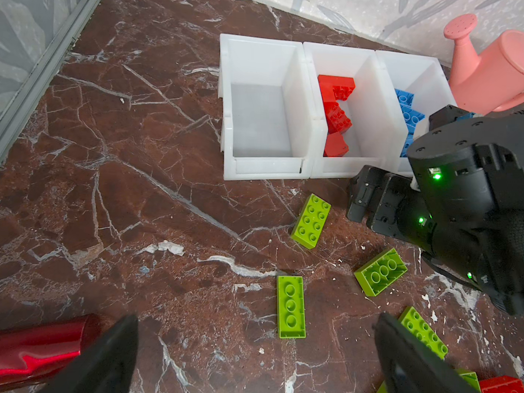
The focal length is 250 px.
Input: If something were placed exactly halfway between the red bottle at <6, 360> and the lime green brick at <315, 210>, would it appear to the left of the red bottle at <6, 360>?
Output: no
Input: Which edge of the red bottle at <6, 360>, right or left as the camera sees it, should a person grab to hold it at the end nearest the gripper?
Output: right
